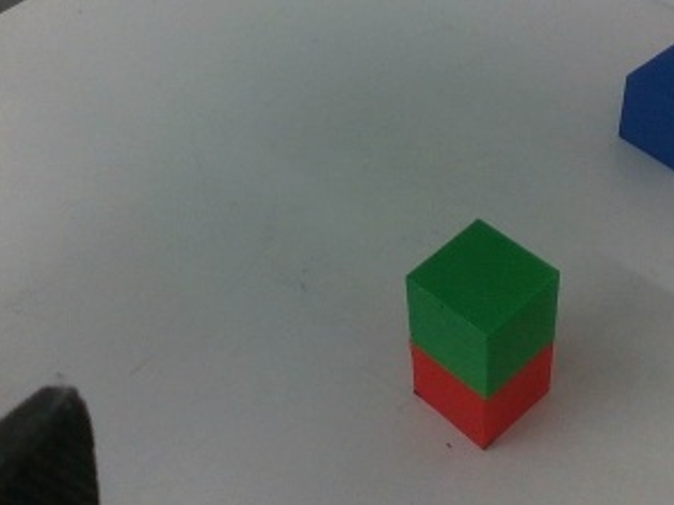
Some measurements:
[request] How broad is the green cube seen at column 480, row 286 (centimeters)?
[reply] The green cube seen at column 480, row 286: about 6.8 centimeters.
